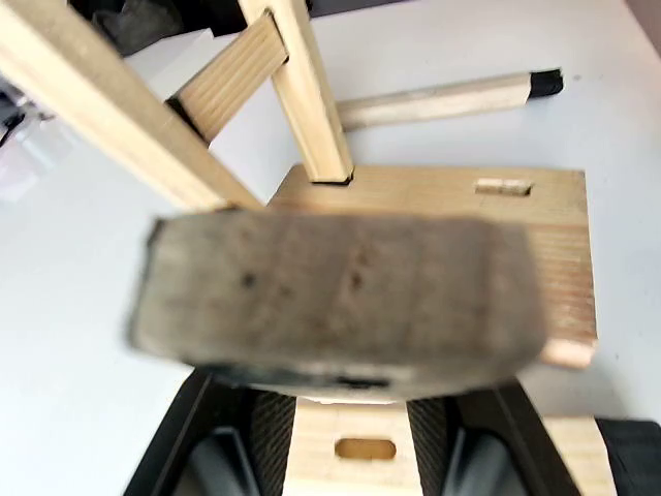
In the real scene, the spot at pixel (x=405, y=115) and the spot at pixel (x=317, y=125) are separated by 13.6 centimetres, point to point.
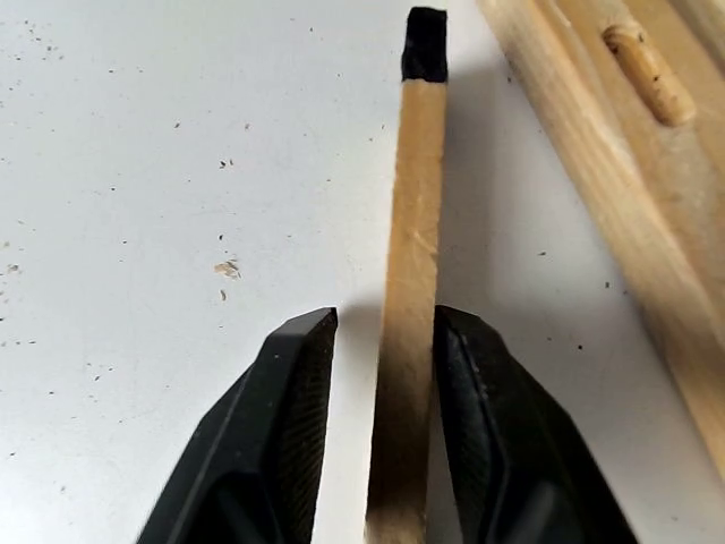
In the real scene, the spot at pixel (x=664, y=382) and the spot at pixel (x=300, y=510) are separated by 10.8 centimetres, point to point.
